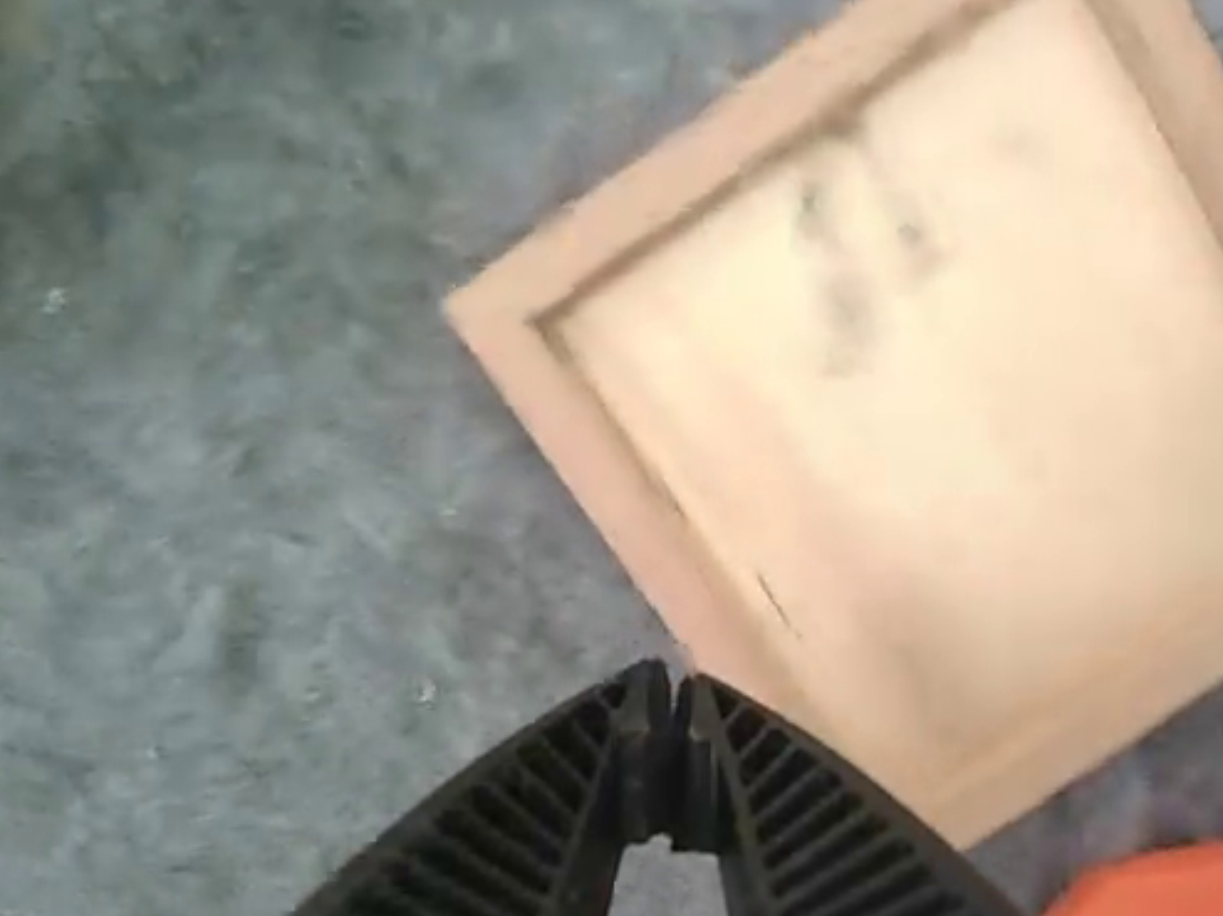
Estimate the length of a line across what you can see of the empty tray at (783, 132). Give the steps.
Physical span ≈ 12.9 cm
Opposite edges: (760, 70), (1200, 693)
Span in pixels = √((1200 - 760)² + (693 - 70)²) = 763 px
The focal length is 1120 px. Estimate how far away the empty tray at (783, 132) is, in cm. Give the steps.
Depth = focal length · physical span / span in pixels = 1120 · 12.9 / 763 = 18.9 cm
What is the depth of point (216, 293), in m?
0.182
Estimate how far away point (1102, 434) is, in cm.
19.6
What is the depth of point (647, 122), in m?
0.186
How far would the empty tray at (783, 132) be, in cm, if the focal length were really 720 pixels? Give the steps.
Depth = focal length · physical span / span in pixels = 720 · 12.9 / 763 = 12.2 cm
